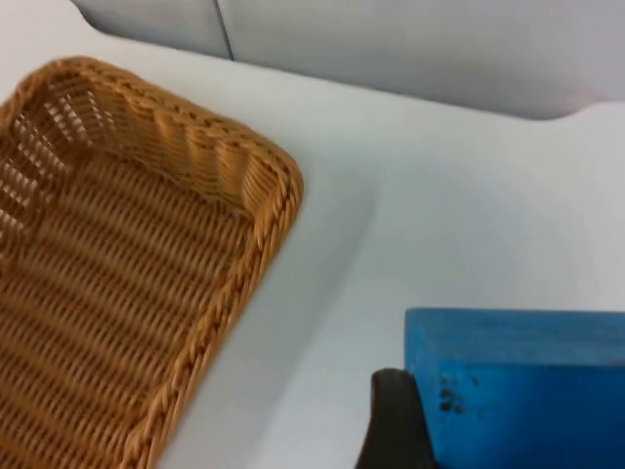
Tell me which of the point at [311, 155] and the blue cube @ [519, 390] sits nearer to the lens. The blue cube @ [519, 390]
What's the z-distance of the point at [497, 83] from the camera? 43 centimetres
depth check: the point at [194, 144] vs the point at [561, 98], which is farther The point at [561, 98]
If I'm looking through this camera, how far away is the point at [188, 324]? 37 centimetres
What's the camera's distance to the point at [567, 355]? 9 centimetres
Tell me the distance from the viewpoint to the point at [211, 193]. 39 centimetres
